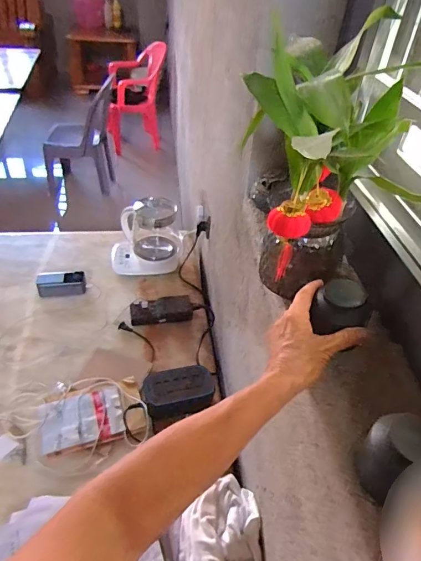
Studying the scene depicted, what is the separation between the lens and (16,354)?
1.03m

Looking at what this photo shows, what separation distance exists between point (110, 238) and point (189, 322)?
47.0cm

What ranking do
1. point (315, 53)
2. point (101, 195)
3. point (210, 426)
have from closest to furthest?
point (210, 426) < point (315, 53) < point (101, 195)

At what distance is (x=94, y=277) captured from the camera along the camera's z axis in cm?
128.0

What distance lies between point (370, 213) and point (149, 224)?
32.38 inches

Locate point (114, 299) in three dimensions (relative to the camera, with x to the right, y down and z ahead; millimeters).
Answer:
(-261, 52, 1140)

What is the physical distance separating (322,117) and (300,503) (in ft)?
1.39

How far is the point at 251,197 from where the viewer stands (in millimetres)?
695

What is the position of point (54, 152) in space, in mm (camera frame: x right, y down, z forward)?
(-865, -711, 2314)

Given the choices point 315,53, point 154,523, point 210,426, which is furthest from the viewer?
point 315,53

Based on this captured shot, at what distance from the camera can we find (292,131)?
1.291 ft

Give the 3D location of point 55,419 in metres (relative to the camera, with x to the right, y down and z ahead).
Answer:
(-0.335, 0.300, 0.899)

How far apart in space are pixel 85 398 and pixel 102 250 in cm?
56.7

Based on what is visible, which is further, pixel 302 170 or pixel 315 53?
pixel 315 53

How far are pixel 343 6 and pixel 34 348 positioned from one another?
3.148ft

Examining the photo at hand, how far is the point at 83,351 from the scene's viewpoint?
3.409 ft

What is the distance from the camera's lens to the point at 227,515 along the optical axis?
70.6 cm

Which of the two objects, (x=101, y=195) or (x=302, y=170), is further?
(x=101, y=195)

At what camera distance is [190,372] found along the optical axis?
95.0 cm

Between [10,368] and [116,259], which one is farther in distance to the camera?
[116,259]

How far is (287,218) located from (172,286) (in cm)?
85.1

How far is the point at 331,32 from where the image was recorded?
0.57 metres

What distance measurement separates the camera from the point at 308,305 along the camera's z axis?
0.45 meters
